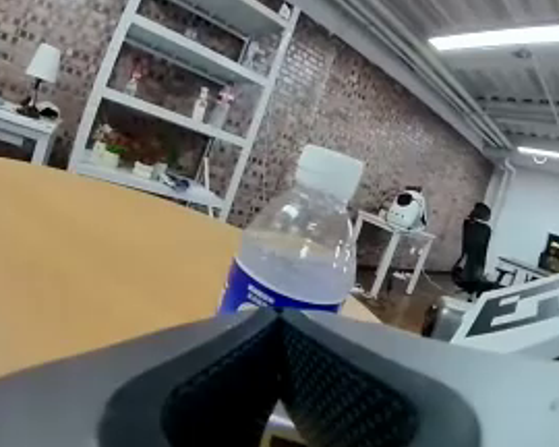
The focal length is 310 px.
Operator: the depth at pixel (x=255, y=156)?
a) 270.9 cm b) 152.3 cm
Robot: a
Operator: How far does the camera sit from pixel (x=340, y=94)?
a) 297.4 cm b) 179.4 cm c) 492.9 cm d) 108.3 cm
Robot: a
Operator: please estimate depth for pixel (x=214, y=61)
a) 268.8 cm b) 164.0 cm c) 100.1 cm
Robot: b
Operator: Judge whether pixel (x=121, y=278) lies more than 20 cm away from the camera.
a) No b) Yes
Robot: b
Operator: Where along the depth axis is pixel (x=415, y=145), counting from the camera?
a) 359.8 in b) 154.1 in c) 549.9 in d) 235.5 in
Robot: b
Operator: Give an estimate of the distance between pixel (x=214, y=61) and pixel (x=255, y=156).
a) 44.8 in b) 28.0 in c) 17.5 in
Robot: a
